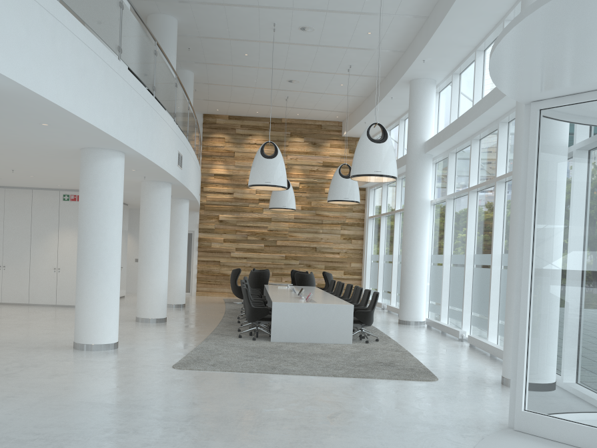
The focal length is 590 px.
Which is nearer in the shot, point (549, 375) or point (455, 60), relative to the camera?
point (549, 375)

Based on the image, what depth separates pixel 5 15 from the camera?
5.54m

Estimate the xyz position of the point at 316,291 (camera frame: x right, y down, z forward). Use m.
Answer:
(0.46, 1.71, 14.98)

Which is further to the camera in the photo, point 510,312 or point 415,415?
point 510,312

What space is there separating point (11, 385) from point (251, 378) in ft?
9.06

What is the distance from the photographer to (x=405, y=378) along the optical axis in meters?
7.77

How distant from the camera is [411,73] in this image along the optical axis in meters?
14.7

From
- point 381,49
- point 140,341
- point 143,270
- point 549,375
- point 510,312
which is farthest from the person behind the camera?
point 381,49

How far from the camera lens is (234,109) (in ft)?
69.6

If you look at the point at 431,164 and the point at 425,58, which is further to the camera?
the point at 431,164

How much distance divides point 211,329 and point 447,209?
6.20m

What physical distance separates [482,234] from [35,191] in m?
11.3

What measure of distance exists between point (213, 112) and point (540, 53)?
18.3m

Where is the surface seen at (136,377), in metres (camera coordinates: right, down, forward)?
(-2.00, 1.89, 7.18)

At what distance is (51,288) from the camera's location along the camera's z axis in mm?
15537

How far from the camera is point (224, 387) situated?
6827 millimetres

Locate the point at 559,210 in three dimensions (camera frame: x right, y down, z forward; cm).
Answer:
(238, -12, 539)

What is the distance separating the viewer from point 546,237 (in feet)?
17.9

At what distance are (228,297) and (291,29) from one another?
11.0m

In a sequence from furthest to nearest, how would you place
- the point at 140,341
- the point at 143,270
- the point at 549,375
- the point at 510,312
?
the point at 143,270
the point at 140,341
the point at 510,312
the point at 549,375

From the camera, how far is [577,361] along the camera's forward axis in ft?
16.8

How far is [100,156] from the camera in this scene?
9.14 m

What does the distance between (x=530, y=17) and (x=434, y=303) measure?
11915 mm
